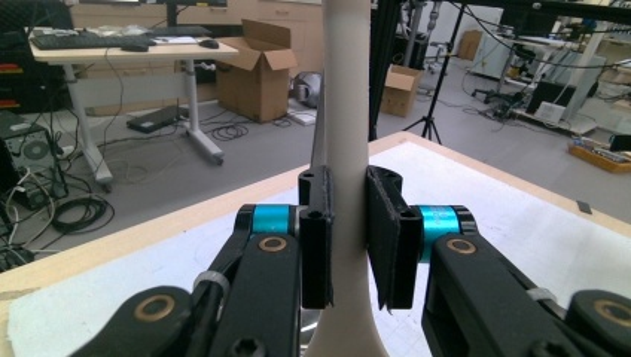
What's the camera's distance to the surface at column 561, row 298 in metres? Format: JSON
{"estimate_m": 0.43}
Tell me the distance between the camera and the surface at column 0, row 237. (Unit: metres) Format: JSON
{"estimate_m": 1.20}
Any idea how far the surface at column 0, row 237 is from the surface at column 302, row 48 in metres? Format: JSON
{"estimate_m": 2.62}
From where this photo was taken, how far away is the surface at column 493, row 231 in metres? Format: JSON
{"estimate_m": 0.54}
